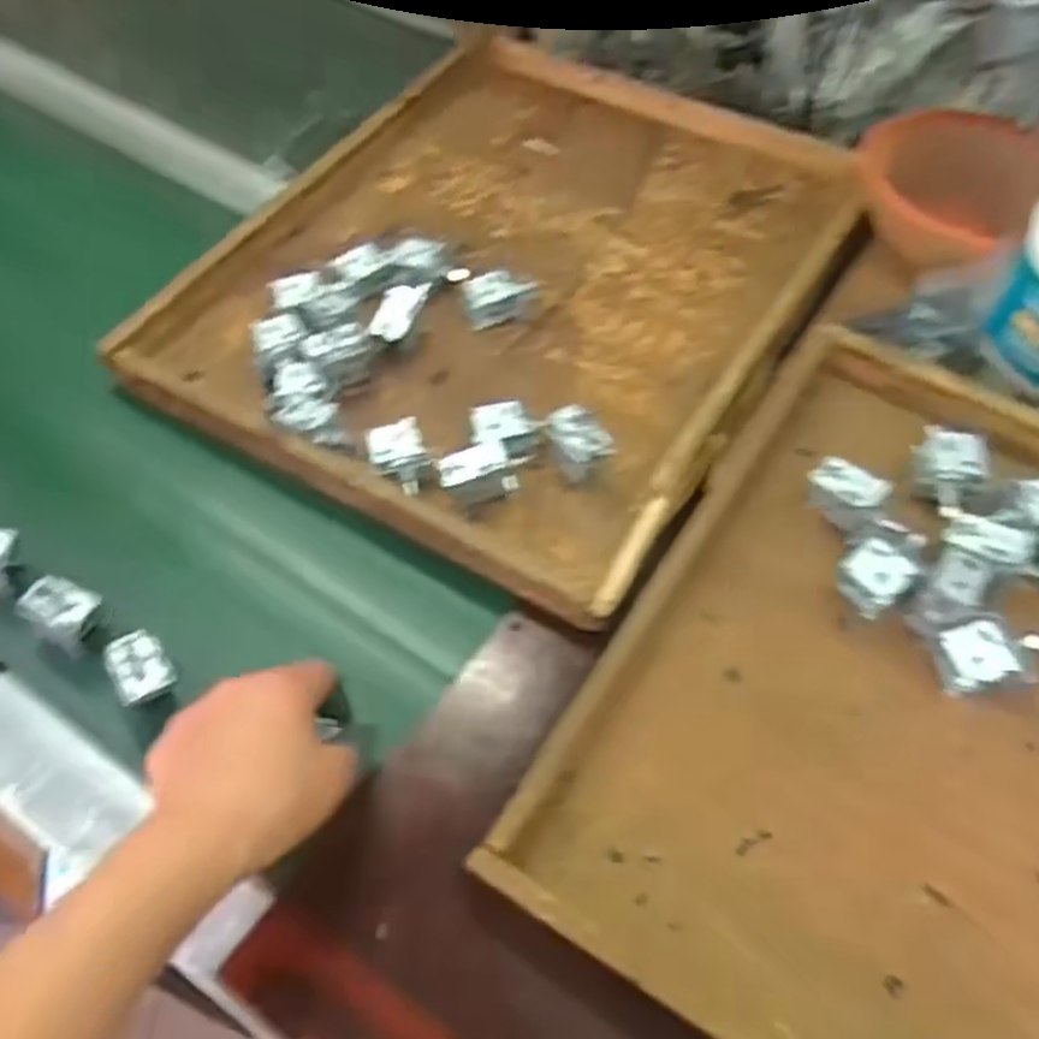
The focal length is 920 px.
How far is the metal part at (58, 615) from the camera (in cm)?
53.4
